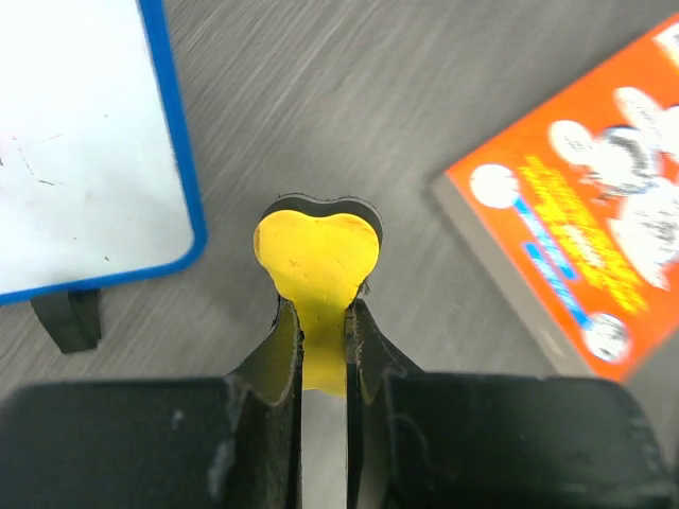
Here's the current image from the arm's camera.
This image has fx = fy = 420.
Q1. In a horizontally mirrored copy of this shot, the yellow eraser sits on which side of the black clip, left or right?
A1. left

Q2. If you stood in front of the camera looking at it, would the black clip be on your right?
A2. yes

